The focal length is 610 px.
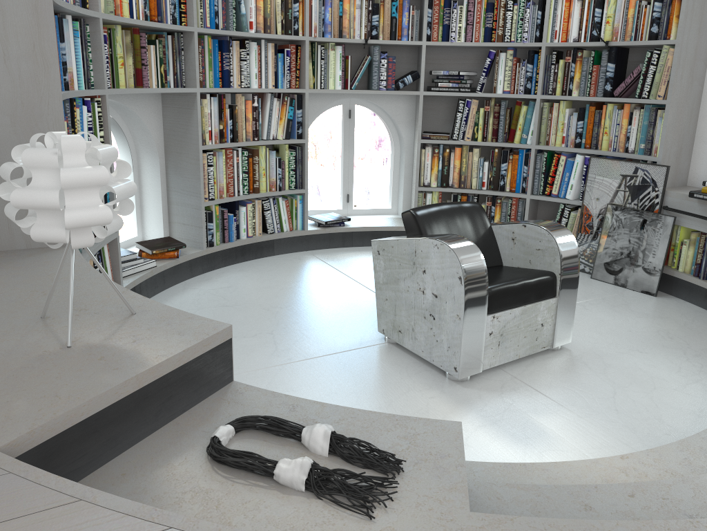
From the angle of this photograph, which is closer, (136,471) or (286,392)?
(136,471)

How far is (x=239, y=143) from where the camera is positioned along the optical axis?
4.42 m

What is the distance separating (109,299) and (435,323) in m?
1.56

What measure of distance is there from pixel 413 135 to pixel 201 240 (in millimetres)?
2098

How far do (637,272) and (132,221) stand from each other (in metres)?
12.9

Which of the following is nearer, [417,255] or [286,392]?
[286,392]

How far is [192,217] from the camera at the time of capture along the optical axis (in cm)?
432

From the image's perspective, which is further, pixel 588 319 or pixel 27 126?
pixel 588 319

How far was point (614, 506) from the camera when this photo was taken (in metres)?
1.54

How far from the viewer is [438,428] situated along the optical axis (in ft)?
5.09

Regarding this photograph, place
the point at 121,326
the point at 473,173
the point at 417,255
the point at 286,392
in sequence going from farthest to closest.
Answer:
the point at 473,173 > the point at 417,255 > the point at 286,392 > the point at 121,326

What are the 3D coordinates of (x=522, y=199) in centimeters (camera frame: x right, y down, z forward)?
(138, -39, 500)

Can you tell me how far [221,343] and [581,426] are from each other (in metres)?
1.64

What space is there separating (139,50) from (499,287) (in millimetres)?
2494

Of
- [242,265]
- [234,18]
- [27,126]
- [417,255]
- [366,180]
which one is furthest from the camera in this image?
[366,180]

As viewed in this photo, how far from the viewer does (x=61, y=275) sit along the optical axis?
82.6 inches

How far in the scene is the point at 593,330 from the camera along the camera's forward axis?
354 cm

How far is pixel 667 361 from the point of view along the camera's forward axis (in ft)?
10.4

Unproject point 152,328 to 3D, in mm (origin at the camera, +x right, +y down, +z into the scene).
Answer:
(-551, 224, 1680)

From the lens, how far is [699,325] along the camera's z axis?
12.0 feet

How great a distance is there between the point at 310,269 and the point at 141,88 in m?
1.70

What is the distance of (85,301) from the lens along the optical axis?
1.87m

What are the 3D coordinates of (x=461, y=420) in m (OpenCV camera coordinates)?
(0.45, 0.72, 2.57)
